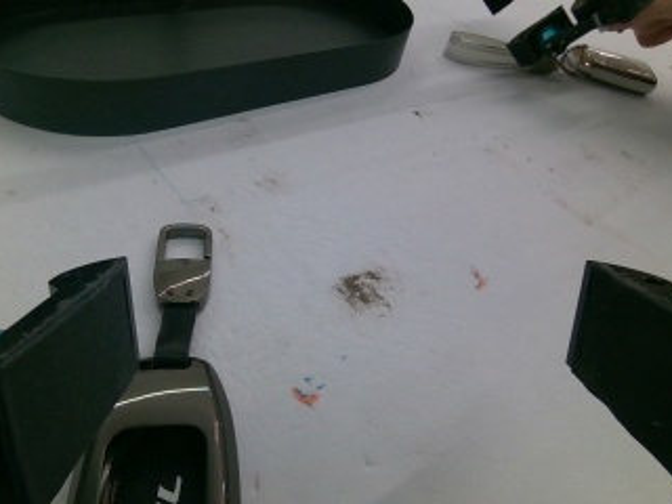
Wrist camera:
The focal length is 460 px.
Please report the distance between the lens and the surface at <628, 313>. 80mm
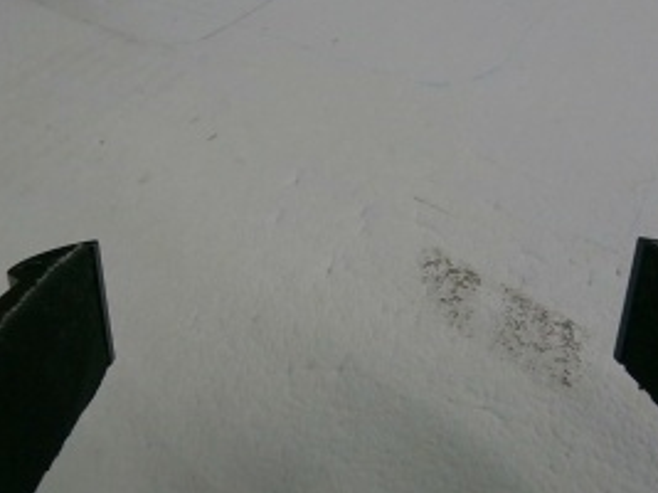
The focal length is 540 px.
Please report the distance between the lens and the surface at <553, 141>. 207mm
